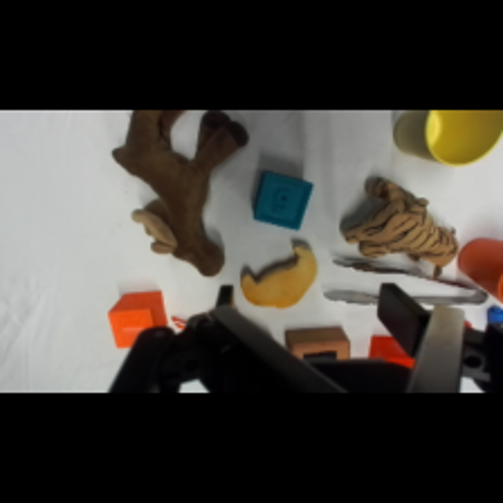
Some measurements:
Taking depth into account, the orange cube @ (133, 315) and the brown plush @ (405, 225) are 347 mm apart.
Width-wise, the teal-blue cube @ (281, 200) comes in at 57 mm.
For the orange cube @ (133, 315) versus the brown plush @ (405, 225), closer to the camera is the brown plush.
